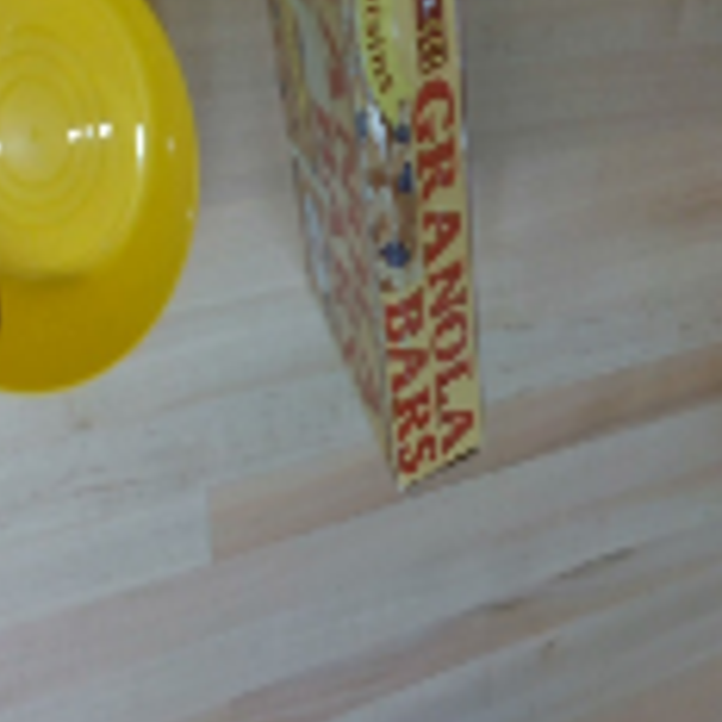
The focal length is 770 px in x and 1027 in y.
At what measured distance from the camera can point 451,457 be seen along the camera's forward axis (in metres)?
0.278

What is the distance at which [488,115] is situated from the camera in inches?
15.01

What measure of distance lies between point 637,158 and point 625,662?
0.950 feet

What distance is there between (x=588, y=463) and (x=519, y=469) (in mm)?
51

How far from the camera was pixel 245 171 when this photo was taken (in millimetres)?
348

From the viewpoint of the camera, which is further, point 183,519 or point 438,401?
point 183,519

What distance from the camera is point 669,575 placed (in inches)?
21.74

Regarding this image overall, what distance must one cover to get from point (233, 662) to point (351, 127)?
10.96 inches

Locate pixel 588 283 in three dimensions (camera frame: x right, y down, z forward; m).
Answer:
(0.129, -0.033, 0.439)

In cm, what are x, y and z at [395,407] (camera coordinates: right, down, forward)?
(1.2, 1.2, 26.4)

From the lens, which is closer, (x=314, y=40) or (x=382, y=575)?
(x=314, y=40)

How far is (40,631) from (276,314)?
0.549 ft

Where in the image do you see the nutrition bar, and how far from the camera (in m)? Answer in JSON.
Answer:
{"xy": [382, 214], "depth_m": 0.237}

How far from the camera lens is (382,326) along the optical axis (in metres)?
0.253

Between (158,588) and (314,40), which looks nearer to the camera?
(314,40)

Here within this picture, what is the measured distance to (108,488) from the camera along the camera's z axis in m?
0.375

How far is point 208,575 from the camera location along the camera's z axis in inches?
16.27

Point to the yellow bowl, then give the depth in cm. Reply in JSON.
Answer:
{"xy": [59, 152], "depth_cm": 31.7}

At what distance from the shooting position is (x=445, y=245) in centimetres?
24.8
